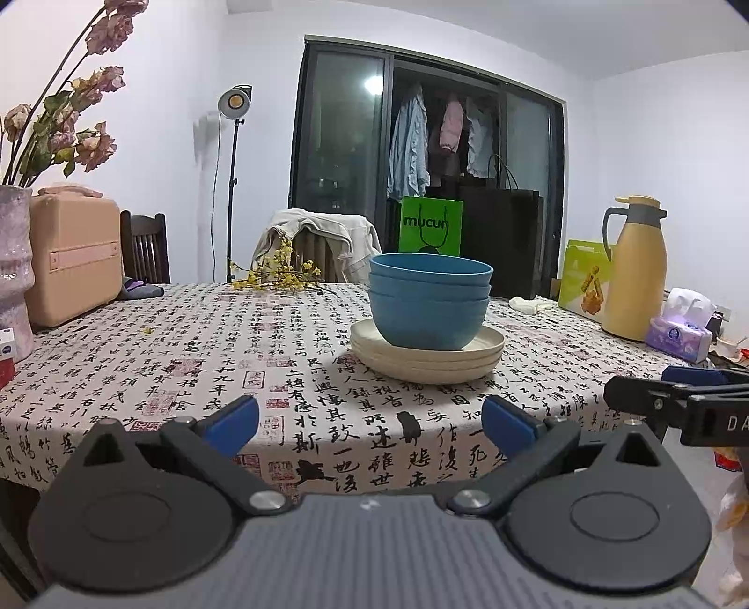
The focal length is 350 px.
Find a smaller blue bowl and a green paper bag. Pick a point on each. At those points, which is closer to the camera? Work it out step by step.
Smaller blue bowl: pixel (401, 288), depth ≈ 36.9 cm
Green paper bag: pixel (430, 223), depth ≈ 96.8 cm
Compare the depths: 36.9 < 96.8
Answer: smaller blue bowl
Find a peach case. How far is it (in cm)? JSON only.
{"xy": [76, 261], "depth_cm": 48.3}
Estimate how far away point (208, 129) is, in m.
1.81
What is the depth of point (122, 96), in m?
0.77
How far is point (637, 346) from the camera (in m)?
0.57
